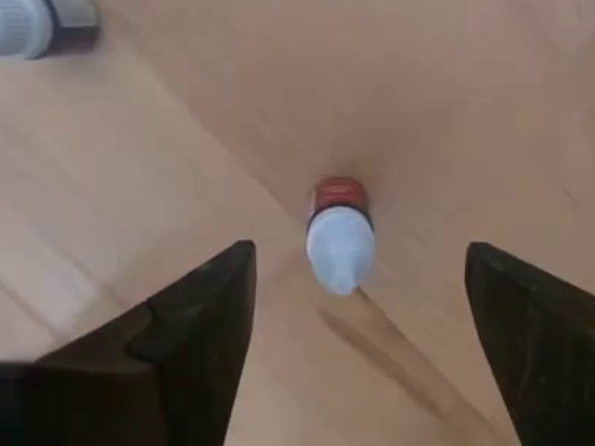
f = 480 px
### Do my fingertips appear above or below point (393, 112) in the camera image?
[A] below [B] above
A

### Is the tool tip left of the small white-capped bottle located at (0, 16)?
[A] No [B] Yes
A

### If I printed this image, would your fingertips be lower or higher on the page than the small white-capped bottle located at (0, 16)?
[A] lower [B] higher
A

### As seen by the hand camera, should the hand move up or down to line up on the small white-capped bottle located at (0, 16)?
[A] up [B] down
A

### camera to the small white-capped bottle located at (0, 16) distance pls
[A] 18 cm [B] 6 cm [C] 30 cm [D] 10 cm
D

